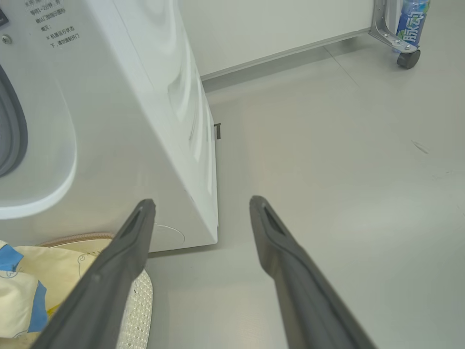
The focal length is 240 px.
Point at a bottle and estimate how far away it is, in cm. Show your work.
Position in the image: (410, 34)
Endpoints: (400, 16), (424, 23)
Apparent span = √((424 − 400)² + (23 − 16)²) = 25 px
Actual span ≈ 6.6 cm
Distance from the camera = focal length × actual span / apparent span = 240 × 6.6 / 25 = 63.4 cm
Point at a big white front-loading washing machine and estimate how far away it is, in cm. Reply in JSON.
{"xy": [54, 122], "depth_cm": 28.4}
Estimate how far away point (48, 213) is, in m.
0.398
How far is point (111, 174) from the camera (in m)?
0.325
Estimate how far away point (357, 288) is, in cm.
36.7
